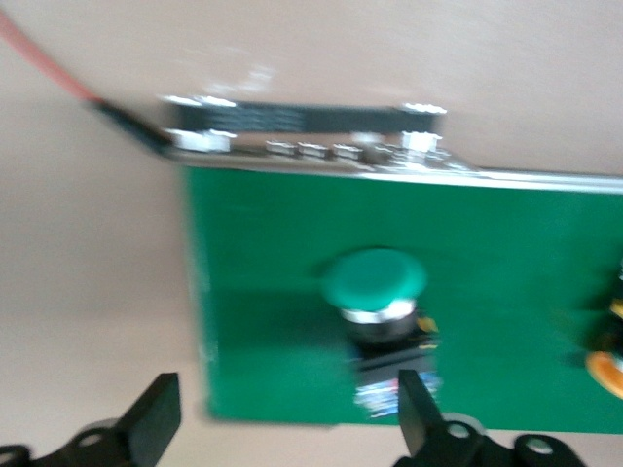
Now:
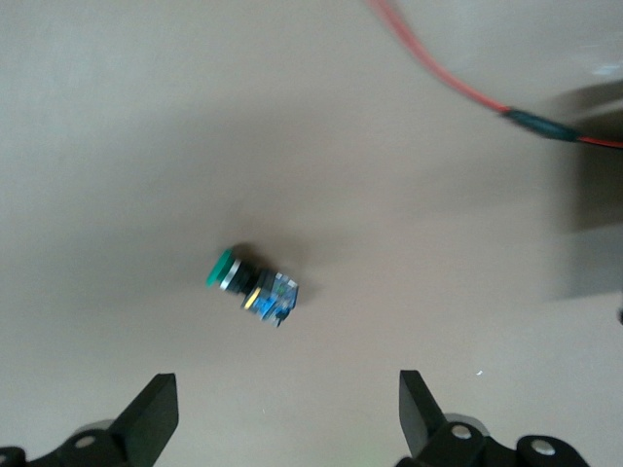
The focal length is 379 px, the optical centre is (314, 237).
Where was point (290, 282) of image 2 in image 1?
out of view
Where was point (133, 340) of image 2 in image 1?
out of view
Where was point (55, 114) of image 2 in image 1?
out of view
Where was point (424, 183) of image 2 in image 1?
[8, 171]
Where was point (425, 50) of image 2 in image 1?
out of view
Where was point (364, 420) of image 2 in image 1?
out of view
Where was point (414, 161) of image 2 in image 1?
out of view
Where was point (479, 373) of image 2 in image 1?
hidden
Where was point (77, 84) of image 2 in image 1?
out of view
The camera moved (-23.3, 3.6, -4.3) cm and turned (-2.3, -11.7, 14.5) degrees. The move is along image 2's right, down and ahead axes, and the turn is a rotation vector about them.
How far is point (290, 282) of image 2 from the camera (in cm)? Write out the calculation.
In image 1: out of view, so can't triangulate
Depth by eye: about 35.7 cm
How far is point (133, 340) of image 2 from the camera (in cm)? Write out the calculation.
In image 1: out of view, so can't triangulate
Depth by eye: about 40.6 cm
